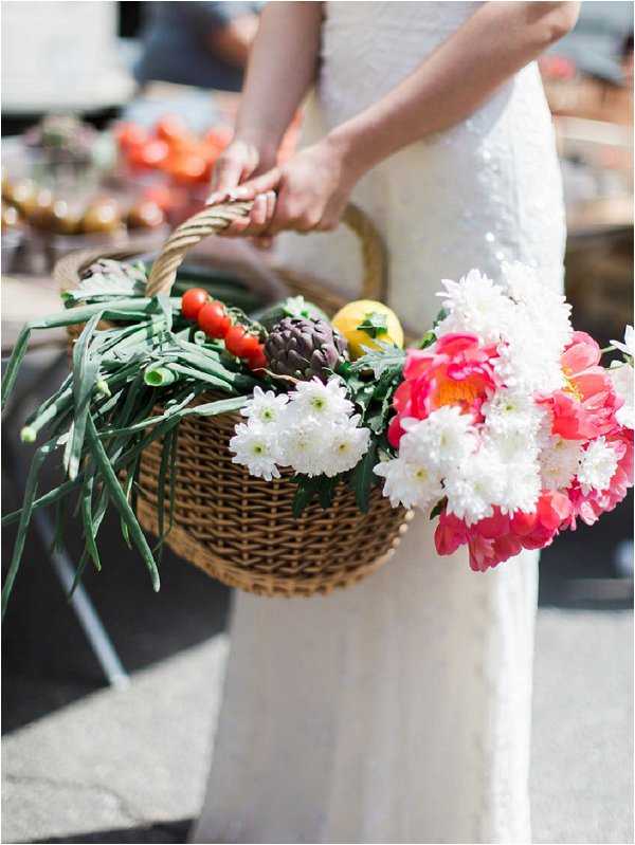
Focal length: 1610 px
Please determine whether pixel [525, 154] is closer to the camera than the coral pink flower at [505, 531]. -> nope
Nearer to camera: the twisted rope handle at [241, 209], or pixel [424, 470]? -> pixel [424, 470]
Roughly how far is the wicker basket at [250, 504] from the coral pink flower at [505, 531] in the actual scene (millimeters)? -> 279 mm
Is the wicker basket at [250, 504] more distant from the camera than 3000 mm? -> nope
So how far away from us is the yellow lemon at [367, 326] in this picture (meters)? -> 1.528 m
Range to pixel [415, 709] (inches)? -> 71.9 in
